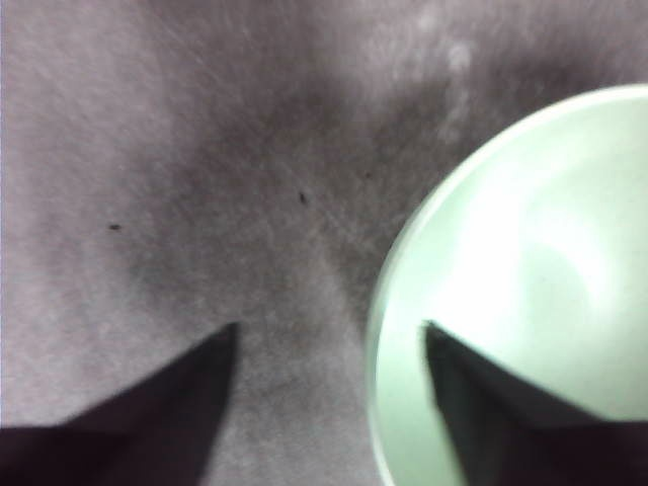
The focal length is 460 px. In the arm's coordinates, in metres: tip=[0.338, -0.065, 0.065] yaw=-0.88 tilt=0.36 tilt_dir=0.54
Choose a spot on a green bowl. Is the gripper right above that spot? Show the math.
Green bowl: pixel (522, 255)
Where the gripper would land: (324, 308)
Gap right in the picture ≈ 0.080 m
Gap up in the picture ≈ 0.022 m
Picture right, in the arm's axes = (cos(yaw), sin(yaw)) = (cos(-0.88), sin(-0.88)) = (0.637, -0.771)
Picture up, in the arm's axes = (-sin(yaw), cos(yaw)) = (0.771, 0.637)
Move = gap right × picture right + gap up × picture up = 0.080 × (0.637, -0.771) + 0.022 × (0.771, 0.637) = (0.068, -0.048) m
Target = tip + move = (0.338, -0.065) + (0.068, -0.048) = (0.406, -0.113) m
Length of the move = √(0.068² + (-0.048)²) = 0.083 m
Lined up (within 0.02 m)? 0.083 ≥ 0.02, so no
